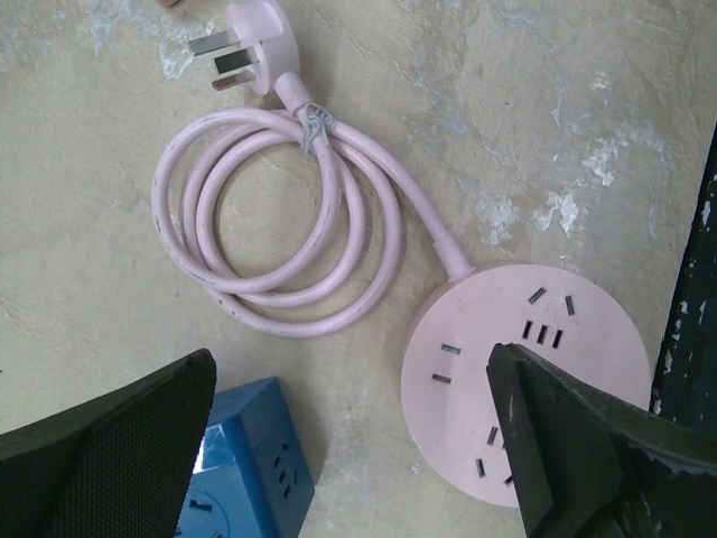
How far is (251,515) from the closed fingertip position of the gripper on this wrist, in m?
0.076

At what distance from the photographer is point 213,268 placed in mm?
225

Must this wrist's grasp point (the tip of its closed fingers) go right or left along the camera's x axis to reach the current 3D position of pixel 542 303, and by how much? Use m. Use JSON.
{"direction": "right", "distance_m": 0.073}

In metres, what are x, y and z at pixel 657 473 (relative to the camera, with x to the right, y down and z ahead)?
(0.044, 0.030, 0.067)

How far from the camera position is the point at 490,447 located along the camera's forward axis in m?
0.192

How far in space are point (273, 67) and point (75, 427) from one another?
0.505 ft

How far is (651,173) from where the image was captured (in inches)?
8.18

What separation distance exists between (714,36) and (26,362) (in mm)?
355

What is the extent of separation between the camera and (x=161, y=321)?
23.5 cm

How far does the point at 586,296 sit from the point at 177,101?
201 mm

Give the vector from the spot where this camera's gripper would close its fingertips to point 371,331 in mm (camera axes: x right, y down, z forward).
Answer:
(6, 3, 76)

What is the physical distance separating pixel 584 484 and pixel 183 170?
208mm

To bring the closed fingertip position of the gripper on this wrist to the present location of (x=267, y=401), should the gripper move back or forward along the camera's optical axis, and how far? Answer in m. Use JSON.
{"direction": "forward", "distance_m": 0.058}

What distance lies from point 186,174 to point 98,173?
0.043 meters

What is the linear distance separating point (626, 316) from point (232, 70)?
7.25 inches

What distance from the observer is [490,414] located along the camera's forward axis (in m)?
0.191

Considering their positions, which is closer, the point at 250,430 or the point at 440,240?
the point at 250,430

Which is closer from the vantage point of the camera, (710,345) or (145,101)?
(710,345)

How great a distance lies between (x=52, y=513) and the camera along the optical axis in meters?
0.077

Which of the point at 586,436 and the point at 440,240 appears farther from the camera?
the point at 440,240

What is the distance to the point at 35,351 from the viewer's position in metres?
0.243

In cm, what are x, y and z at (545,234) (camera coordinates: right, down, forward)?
(8.5, -1.5, 21.4)

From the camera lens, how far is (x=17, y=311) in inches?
9.56

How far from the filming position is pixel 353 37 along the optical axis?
0.720 ft

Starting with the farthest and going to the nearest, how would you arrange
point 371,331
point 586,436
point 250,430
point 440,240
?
point 371,331, point 440,240, point 250,430, point 586,436

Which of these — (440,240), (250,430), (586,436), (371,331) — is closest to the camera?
(586,436)

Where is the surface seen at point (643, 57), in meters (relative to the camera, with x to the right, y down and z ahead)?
(0.127, -0.094, 0.206)
